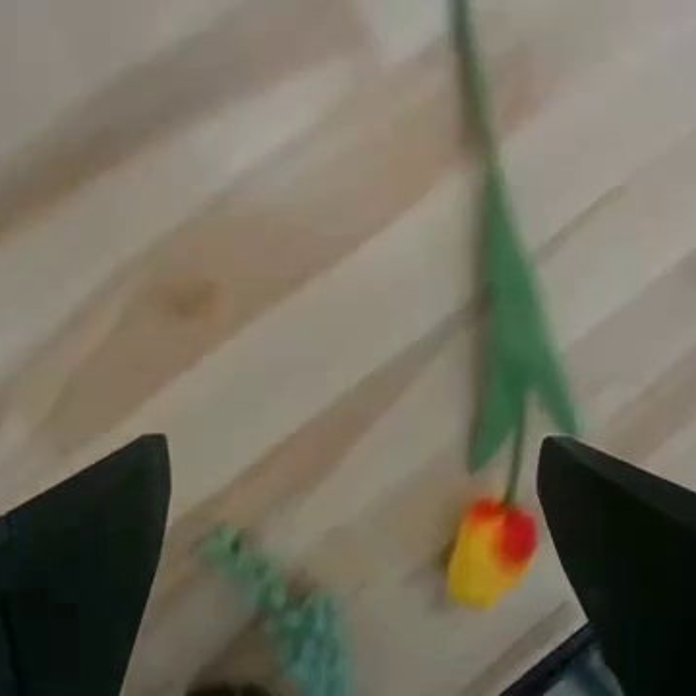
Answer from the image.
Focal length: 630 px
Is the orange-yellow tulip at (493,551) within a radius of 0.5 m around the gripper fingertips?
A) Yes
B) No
A) Yes
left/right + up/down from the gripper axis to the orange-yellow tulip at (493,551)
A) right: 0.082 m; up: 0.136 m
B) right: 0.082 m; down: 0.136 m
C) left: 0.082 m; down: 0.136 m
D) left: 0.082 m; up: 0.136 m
B) right: 0.082 m; down: 0.136 m
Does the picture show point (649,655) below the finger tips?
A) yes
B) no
A) yes
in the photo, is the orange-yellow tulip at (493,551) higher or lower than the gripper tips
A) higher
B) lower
B) lower
